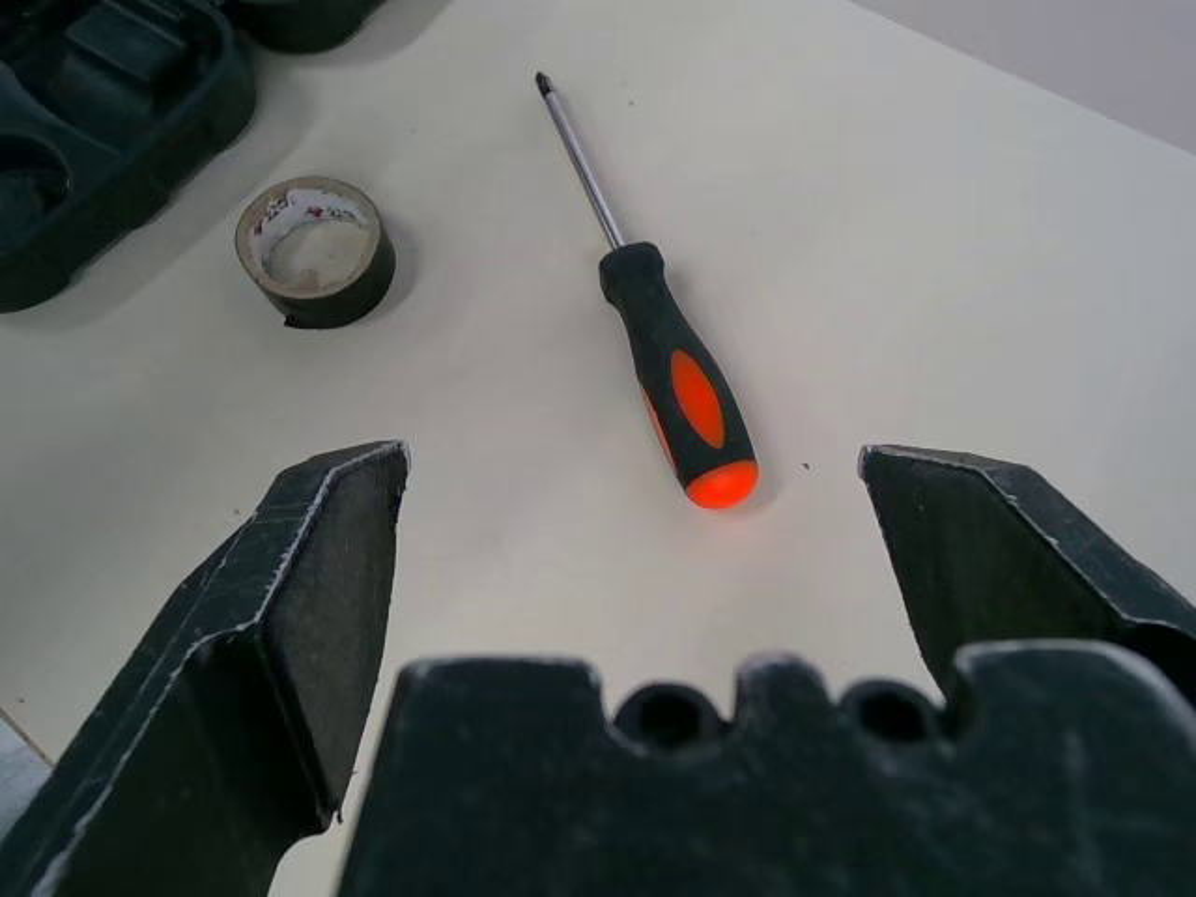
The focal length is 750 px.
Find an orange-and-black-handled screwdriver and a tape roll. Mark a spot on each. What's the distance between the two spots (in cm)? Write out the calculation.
Orange-and-black-handled screwdriver: pixel (696, 415), depth ≈ 22.7 cm
Tape roll: pixel (313, 242), depth ≈ 26.4 cm
Offset in the image plane ≈ 14.6 cm
Depth offset = 26.4 - 22.7 = 3.7 cm
Straight-line distance = √(offset in the image plane² + depth offset²) = √(14.6² + 3.7²) = 15.1 cm
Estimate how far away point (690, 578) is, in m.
0.22
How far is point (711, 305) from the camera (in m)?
0.25
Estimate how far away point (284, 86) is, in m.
0.30
